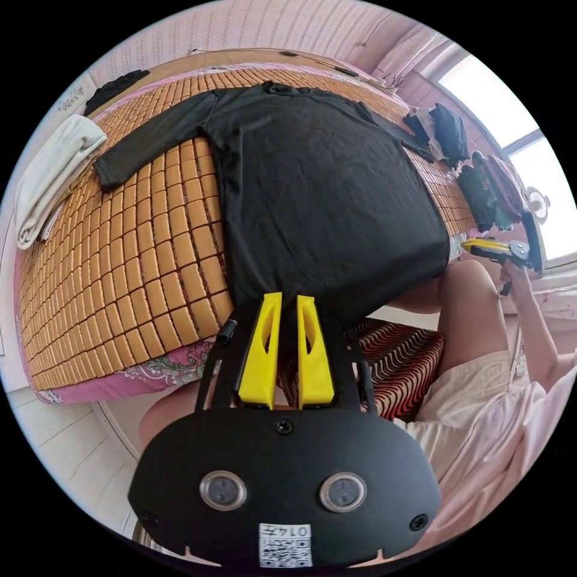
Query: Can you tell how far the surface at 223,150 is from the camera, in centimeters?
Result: ~17.4 cm
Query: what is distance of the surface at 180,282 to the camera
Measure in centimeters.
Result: ~16.0 cm
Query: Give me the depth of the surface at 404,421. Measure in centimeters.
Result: ~21.6 cm
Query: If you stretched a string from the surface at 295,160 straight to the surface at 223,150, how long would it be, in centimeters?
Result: ~10.4 cm
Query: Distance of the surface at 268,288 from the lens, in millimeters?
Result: ~176 mm
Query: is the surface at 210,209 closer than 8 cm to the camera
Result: nope
